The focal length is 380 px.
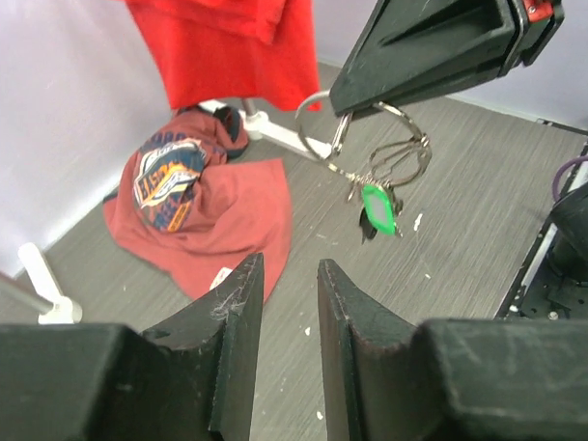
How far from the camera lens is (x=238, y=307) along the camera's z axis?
3.62 inches

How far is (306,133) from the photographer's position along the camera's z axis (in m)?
0.74

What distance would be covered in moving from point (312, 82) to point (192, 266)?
34.8 centimetres

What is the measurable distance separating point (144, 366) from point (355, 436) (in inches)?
1.89

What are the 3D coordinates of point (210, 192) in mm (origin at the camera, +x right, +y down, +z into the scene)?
(-143, -48, 646)

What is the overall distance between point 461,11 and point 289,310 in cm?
44.8

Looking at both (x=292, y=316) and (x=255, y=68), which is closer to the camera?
(x=292, y=316)

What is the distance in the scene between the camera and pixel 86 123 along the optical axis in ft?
2.29

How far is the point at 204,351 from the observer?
0.06m

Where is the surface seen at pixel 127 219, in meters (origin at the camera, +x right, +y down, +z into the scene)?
(-0.294, -0.002, 0.669)

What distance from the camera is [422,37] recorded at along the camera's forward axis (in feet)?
0.54

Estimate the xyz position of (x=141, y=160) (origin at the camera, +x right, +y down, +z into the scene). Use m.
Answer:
(-0.277, -0.109, 0.686)

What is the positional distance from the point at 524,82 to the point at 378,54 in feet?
2.08

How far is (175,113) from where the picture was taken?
30.52 inches

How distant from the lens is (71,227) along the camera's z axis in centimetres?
73.1

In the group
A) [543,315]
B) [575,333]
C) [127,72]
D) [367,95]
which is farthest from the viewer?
[127,72]

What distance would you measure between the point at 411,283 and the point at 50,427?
534 mm

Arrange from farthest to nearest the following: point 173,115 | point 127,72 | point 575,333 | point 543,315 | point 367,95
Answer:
1. point 173,115
2. point 127,72
3. point 543,315
4. point 367,95
5. point 575,333

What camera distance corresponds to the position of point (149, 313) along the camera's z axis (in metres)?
0.59

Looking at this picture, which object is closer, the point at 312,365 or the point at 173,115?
the point at 312,365

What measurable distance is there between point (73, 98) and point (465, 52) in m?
0.70

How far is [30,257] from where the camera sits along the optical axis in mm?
675
